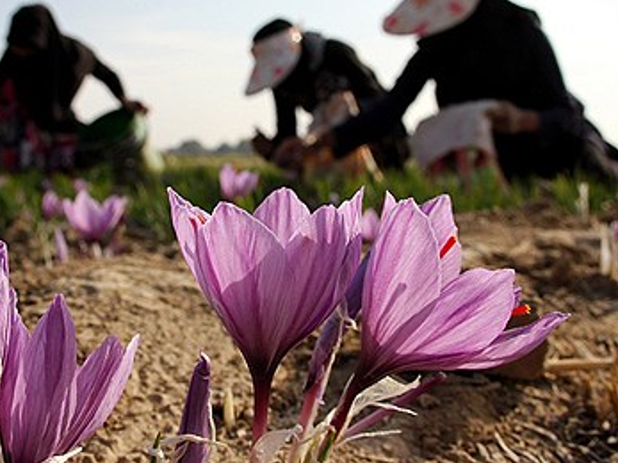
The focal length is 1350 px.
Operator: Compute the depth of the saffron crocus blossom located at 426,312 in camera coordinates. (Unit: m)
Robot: The depth is 0.312 m.
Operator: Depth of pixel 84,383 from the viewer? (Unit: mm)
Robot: Roughly 313 mm from the viewpoint.
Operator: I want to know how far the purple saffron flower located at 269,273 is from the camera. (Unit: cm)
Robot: It's 31.1 cm away.
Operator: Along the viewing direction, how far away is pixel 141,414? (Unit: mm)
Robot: About 381 mm from the camera.
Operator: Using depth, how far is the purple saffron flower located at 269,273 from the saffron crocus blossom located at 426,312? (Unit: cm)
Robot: 3.7 cm
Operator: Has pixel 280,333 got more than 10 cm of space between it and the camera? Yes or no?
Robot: Yes.
